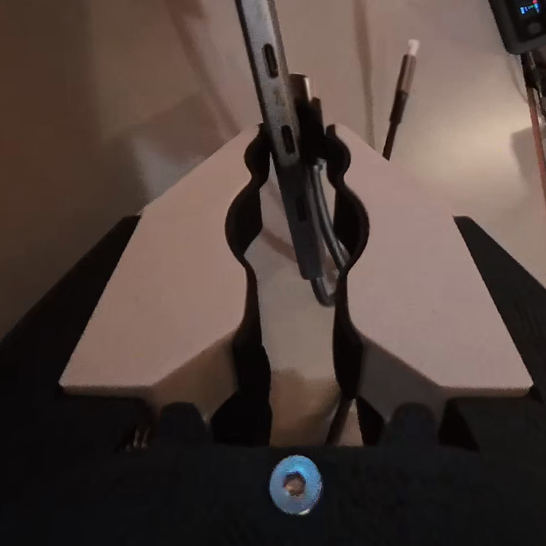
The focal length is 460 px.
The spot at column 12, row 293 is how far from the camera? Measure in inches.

5 in

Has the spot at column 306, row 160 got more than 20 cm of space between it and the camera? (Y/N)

N

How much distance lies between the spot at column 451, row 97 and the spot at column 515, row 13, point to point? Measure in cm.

15 cm

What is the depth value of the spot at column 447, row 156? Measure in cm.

29 cm

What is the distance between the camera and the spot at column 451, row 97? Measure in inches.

12 in

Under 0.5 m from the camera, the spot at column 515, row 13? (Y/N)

Y

